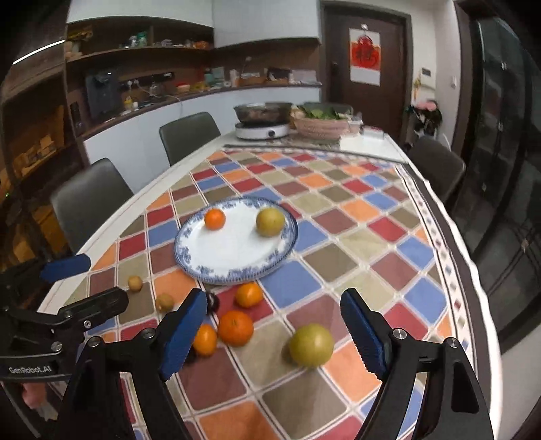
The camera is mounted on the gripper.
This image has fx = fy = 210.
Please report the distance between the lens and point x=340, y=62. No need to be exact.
The depth of point x=340, y=62 is 63 inches.

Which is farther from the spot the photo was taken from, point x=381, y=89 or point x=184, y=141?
Between point x=381, y=89 and point x=184, y=141, the greater distance from the camera belongs to point x=381, y=89.

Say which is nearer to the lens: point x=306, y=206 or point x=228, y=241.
Between point x=306, y=206 and point x=228, y=241, the lens is nearest to point x=228, y=241.

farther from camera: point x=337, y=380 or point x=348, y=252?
Of point x=337, y=380 and point x=348, y=252, the camera is farther from point x=348, y=252.

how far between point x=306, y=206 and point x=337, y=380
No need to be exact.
In the real scene, point x=306, y=206 and point x=337, y=380 are separated by 13 inches, point to point.

